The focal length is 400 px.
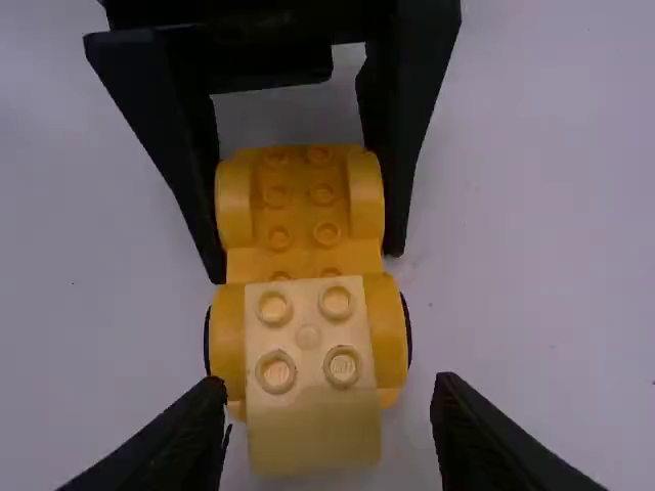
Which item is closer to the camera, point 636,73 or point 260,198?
point 260,198

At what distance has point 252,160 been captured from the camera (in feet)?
0.453

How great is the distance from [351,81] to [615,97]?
12.8cm

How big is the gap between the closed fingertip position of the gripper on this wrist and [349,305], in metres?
0.023

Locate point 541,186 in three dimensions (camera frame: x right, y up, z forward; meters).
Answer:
(0.091, 0.027, 0.170)

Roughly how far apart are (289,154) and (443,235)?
0.225ft

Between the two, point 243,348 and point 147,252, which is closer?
point 243,348

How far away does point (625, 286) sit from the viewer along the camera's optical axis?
0.150m

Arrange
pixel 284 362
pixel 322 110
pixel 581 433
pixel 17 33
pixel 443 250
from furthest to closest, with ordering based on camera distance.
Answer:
pixel 17 33 → pixel 322 110 → pixel 443 250 → pixel 581 433 → pixel 284 362

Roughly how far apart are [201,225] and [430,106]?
0.262ft

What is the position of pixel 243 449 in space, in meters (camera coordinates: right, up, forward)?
(-0.027, -0.064, 0.128)

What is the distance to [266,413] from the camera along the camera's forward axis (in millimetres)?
97

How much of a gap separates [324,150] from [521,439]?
11.0 centimetres

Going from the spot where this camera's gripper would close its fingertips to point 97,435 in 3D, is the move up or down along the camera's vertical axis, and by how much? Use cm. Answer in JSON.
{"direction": "down", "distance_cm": 2.6}

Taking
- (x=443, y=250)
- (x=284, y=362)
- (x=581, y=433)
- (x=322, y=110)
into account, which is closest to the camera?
(x=284, y=362)

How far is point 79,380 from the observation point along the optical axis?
137 millimetres

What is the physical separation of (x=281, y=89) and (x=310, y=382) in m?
0.149

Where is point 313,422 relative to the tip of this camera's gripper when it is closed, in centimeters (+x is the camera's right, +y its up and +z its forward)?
(-0.4, -0.7, 0.2)

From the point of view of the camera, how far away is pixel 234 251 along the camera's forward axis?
13.2cm

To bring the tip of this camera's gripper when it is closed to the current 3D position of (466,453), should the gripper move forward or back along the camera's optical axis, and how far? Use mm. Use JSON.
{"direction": "back", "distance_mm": 19}

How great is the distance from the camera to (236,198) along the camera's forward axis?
0.127 metres

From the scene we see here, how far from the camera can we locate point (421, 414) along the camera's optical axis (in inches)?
5.19

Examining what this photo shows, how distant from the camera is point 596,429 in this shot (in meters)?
0.129

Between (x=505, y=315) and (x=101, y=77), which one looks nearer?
(x=101, y=77)

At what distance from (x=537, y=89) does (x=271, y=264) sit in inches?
6.32

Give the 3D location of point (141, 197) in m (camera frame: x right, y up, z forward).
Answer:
(-0.079, 0.022, 0.169)

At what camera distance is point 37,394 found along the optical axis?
0.444ft
